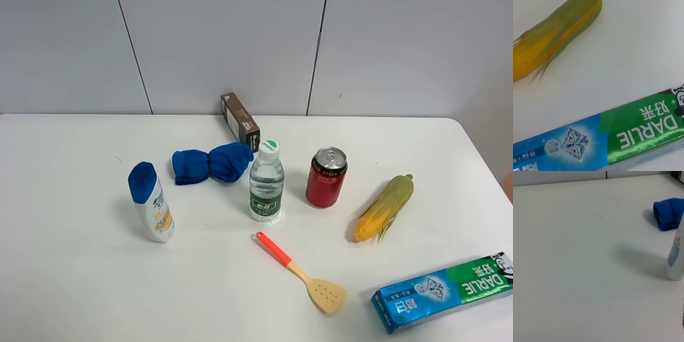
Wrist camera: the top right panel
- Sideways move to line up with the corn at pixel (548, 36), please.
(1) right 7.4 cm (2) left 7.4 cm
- 2
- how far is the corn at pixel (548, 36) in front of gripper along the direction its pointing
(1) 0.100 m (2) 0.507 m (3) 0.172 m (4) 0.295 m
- 4
